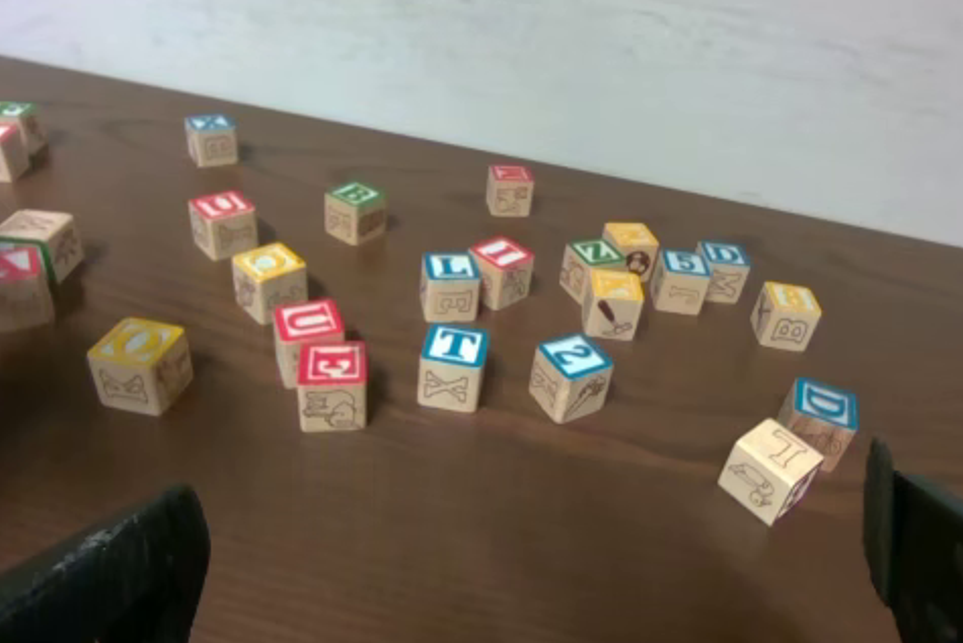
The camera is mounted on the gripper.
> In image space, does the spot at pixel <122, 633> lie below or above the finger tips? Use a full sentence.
In the photo, the spot at pixel <122, 633> is below the finger tips.
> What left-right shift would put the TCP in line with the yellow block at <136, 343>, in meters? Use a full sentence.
The lateral move that lines the hand up with the yellow block at <136, 343> is 0.176m to the left.
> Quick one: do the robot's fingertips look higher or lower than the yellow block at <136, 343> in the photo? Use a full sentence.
In the photo, the robot's fingertips appear lower than the yellow block at <136, 343>.
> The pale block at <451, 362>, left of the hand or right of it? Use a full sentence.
The lateral correction needed for the pale block at <451, 362> is to the left.
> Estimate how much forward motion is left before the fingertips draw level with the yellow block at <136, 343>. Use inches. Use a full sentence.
Ignoring sideways offset, the yellow block at <136, 343> is ahead of the fingertips along the gripper's pointing direction by 7.2in.
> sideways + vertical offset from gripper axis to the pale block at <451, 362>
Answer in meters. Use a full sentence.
The alignment correction needed for the pale block at <451, 362> in the gripper frame is 0.038m to the left and 0.084m down.
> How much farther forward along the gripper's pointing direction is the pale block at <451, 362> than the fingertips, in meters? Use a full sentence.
Ignoring sideways offset, the pale block at <451, 362> is ahead of the fingertips along the gripper's pointing direction by 0.198m.
